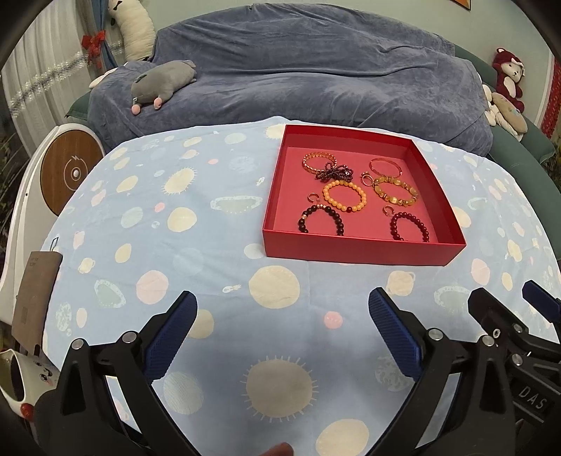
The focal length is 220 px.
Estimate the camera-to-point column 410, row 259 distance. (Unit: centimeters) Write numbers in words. Twenty-two centimetres
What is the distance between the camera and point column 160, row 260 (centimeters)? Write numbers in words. Twenty-five centimetres
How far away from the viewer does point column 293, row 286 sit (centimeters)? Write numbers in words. Twenty-two centimetres
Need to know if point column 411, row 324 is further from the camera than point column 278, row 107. No
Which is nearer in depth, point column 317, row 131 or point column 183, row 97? Point column 317, row 131
